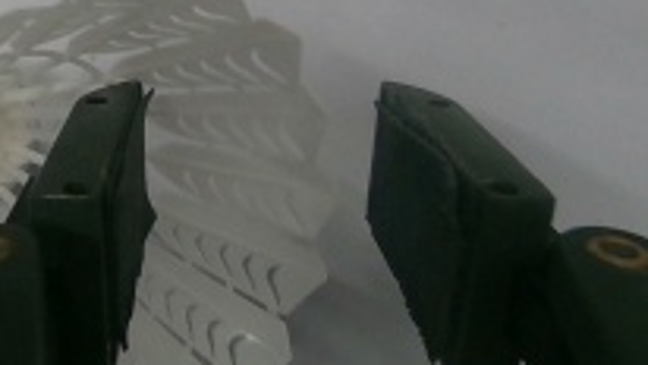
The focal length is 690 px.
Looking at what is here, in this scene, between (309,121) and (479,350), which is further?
(309,121)

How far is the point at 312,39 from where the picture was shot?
13.3 centimetres

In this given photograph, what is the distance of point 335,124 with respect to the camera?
11.9 cm

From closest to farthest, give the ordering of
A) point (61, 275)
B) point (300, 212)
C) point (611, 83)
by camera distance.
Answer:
1. point (61, 275)
2. point (300, 212)
3. point (611, 83)

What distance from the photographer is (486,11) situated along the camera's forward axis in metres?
0.13

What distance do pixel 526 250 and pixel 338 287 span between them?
0.05 m

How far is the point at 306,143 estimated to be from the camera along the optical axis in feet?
0.36

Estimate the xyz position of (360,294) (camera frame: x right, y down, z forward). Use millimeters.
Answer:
(6, 19, 123)

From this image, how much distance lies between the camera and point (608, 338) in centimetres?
6.4

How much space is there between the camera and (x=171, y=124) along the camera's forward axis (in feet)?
0.36

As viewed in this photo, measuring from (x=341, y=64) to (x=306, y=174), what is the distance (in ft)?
0.11

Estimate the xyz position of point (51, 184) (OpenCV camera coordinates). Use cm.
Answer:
(-3.0, 0.0, 7.1)

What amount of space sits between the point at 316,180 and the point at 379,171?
0.037 feet

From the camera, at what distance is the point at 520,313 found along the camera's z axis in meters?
0.08

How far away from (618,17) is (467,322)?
8.0 centimetres

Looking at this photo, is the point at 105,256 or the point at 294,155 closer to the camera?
the point at 105,256

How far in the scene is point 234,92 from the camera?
11.3 cm

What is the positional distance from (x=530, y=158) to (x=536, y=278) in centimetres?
5.4

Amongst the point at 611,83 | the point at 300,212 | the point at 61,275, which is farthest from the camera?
the point at 611,83

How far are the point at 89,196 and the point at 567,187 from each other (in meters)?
0.09

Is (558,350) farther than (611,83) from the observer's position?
No

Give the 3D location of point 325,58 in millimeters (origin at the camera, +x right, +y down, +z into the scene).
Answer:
(0, -24, 132)

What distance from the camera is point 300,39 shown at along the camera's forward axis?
13.1 centimetres
